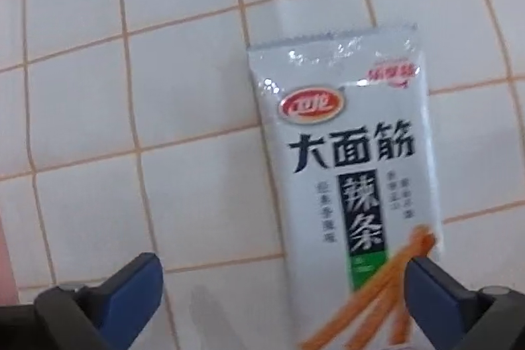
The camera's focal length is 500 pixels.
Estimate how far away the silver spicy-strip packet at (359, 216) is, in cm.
17.5
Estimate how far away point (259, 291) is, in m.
0.18
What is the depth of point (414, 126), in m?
0.17
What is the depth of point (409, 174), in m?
0.17
